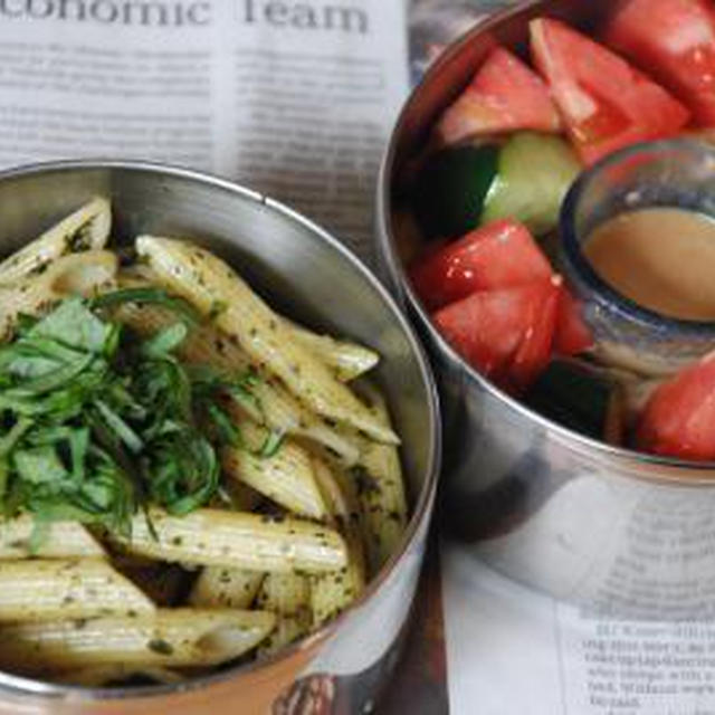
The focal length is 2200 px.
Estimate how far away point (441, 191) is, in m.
0.40
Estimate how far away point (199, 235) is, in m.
0.39
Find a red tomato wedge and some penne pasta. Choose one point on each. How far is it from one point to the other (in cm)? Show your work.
Red tomato wedge: pixel (601, 93), depth ~ 40.6 cm
Penne pasta: pixel (255, 330), depth ~ 37.1 cm
Gap in the image plane ~ 7.6 cm
Depth gap = 40.6 - 37.1 = 3.5 cm
Straight-line distance = sqrt(gap in the image plane**2 + depth gap**2) = sqrt(7.6**2 + 3.5**2) = 8.4 cm
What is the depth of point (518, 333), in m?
0.37
